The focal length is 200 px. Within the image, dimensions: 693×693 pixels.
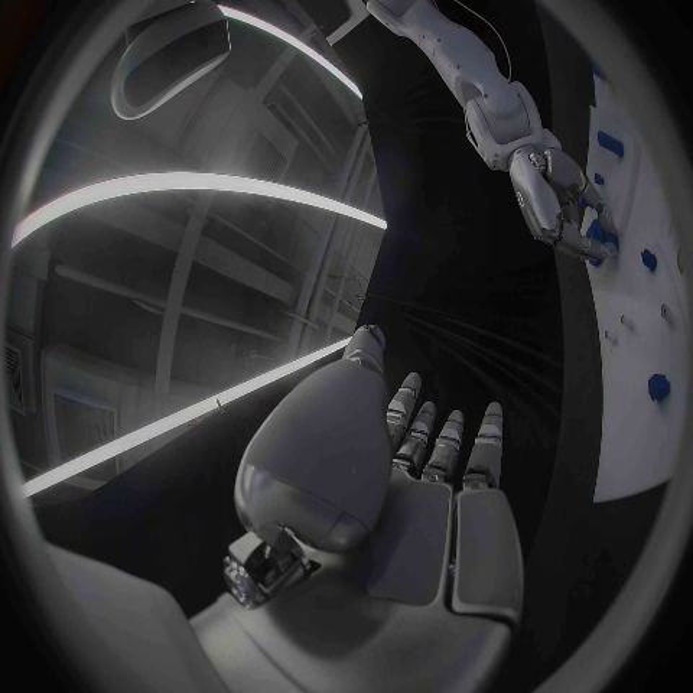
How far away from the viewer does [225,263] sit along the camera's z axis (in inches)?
76.42

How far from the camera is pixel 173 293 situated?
1.480 metres
